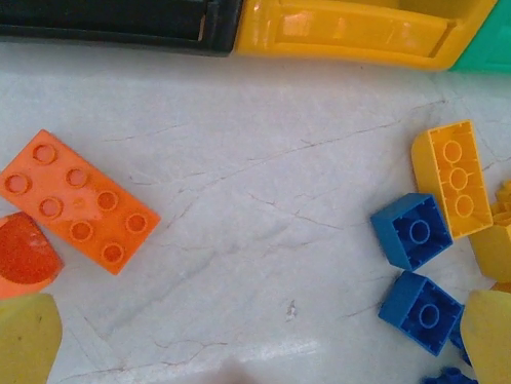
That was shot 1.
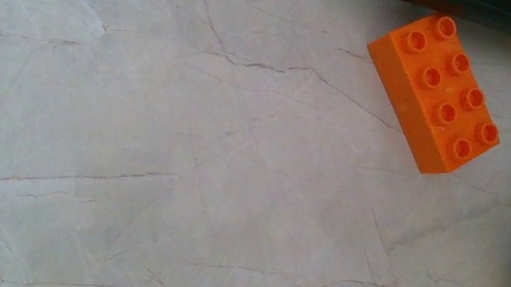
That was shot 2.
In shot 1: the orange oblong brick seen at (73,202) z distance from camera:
17.0 centimetres
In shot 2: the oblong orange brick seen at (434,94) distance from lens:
18.1 centimetres
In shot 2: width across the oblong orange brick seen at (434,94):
3.6 centimetres
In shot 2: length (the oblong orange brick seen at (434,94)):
6.2 centimetres
